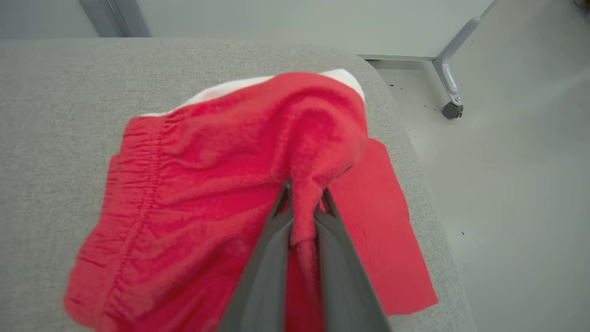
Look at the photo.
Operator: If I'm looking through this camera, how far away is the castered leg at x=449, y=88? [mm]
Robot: Estimated at 781 mm.
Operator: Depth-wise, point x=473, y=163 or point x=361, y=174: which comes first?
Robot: Point x=361, y=174 sits closer.
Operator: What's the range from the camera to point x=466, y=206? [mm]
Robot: Point x=466, y=206 sits about 600 mm away.
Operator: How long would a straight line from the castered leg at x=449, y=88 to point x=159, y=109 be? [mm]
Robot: approx 911 mm
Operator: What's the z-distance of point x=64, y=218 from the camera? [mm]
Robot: The camera is 152 mm from point x=64, y=218.
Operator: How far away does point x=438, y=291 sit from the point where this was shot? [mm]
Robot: I'd estimate 181 mm.
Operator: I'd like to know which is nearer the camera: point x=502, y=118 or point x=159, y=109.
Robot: Point x=159, y=109 is closest.
